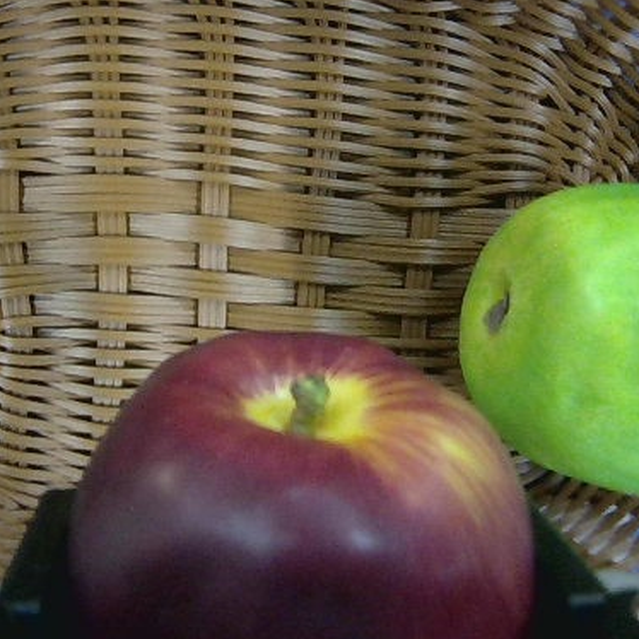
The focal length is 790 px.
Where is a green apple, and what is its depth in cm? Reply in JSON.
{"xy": [617, 335], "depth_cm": 17.9}
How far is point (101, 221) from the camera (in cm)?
24.0
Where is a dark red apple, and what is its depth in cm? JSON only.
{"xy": [301, 506], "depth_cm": 12.8}
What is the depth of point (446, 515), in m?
0.128
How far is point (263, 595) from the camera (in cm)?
12.5
